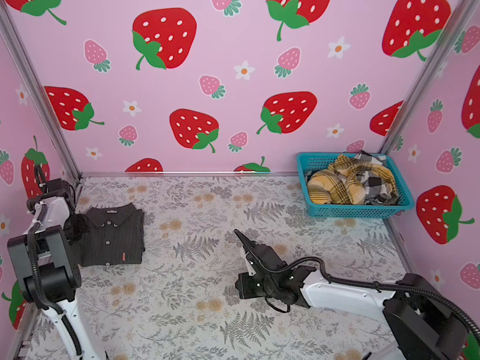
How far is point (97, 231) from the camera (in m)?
1.017
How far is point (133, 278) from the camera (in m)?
0.957
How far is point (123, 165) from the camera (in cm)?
125.0
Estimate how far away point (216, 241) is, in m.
1.044
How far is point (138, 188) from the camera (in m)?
1.194
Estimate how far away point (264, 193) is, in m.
1.180
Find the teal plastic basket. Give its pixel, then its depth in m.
(307, 162), 1.175 m
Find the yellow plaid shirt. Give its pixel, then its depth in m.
(343, 182), 1.080 m
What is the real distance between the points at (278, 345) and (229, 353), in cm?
13.3
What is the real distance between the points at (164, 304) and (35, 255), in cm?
42.3
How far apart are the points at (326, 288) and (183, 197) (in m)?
0.682
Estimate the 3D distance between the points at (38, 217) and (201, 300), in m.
0.498
